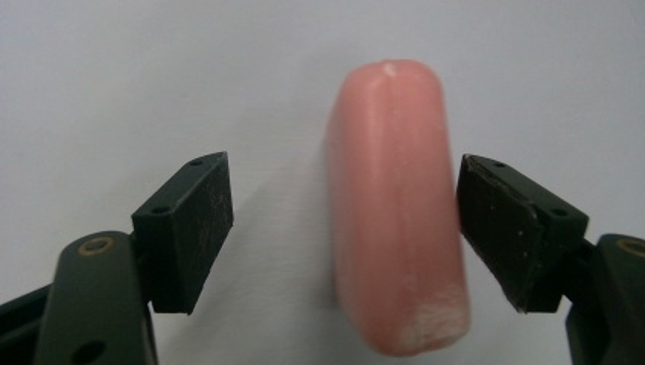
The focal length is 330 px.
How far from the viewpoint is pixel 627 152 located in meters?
0.15

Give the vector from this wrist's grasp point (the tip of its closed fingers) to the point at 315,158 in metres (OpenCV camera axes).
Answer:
(-0.008, -0.005, 0.030)

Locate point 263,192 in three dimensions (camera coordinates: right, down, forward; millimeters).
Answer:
(-24, 4, 134)

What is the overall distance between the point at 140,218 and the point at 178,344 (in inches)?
2.99

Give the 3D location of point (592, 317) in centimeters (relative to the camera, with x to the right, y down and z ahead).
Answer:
(5.3, 2.7, 6.5)

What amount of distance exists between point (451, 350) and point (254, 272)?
0.08 metres

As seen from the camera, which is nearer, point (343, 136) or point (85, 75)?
point (343, 136)

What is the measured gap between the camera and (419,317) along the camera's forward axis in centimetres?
8.1

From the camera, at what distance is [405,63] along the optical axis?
3.62 inches

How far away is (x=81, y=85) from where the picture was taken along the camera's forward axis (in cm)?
13.3

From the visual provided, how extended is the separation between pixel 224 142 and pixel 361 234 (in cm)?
7.7

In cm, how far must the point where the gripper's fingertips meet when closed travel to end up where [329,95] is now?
4.8

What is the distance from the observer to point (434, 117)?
9.1cm

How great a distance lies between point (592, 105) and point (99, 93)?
0.715 ft

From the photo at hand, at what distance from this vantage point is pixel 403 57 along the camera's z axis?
0.484 ft

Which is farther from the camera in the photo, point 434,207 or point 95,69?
point 95,69

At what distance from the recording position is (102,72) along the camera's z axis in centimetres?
13.5

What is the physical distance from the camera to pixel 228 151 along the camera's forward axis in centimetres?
13.5

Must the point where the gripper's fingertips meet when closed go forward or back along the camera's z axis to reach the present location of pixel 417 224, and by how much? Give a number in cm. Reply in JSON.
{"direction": "back", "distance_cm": 2.4}

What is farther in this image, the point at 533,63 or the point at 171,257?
the point at 533,63

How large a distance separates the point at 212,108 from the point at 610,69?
186 mm

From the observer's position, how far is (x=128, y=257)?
0.219 feet

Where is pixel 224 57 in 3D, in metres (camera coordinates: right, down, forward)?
(-0.042, -0.054, 0.140)

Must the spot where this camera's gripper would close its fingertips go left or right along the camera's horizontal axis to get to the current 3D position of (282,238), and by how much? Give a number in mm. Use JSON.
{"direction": "left", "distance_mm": 21}

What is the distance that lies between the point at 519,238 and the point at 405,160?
0.106ft

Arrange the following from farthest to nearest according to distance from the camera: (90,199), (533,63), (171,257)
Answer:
(533,63)
(90,199)
(171,257)

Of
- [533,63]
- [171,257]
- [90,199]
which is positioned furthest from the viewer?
[533,63]
